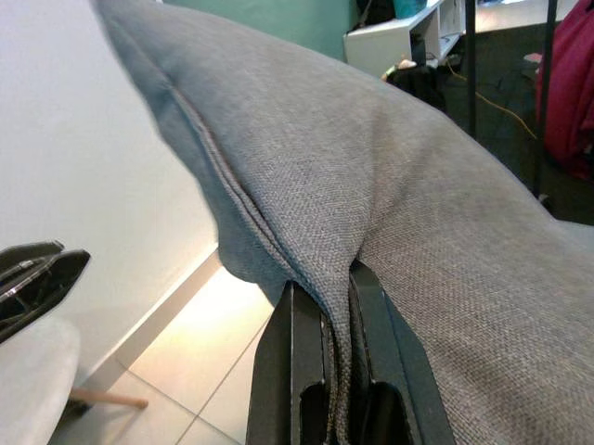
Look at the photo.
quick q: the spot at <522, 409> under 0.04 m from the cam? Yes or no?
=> no
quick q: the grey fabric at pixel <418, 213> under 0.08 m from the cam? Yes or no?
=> no
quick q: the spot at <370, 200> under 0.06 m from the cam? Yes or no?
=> no
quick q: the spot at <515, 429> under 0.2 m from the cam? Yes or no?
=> yes
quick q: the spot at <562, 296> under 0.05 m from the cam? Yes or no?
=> no
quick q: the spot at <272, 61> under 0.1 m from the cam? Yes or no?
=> no
